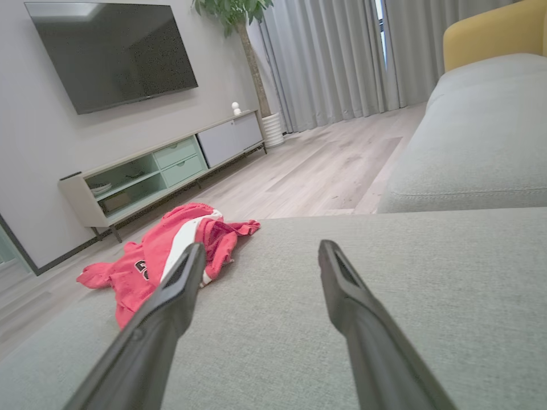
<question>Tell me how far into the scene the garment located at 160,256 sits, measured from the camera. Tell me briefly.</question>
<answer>Roughly 0.36 meters.</answer>
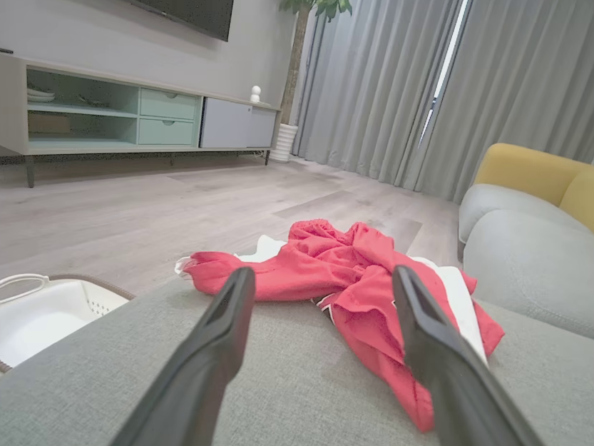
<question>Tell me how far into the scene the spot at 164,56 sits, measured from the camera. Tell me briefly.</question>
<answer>Roughly 2.31 meters.</answer>
